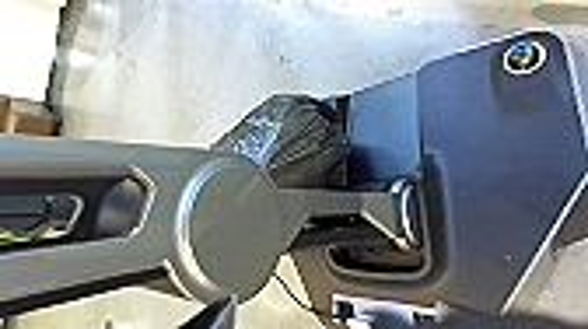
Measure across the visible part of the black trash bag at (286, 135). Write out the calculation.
Real size ≈ 19.4 cm
Opposite edges: (249, 114), (337, 164)
Size in pixels = √((337 − 249)² + (164 − 114)²) = 101 px
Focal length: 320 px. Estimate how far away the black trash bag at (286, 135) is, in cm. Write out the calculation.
Distance from the camera = focal length × real size ÷ size in pixels = 320 × 19.4 ÷ 101 = 61.5 cm
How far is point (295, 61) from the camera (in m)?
1.187
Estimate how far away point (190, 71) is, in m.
1.683
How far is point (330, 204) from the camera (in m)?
0.432
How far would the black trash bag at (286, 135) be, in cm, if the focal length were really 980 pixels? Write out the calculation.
Distance from the camera = focal length × real size ÷ size in pixels = 980 × 19.4 ÷ 101 = 188.2 cm
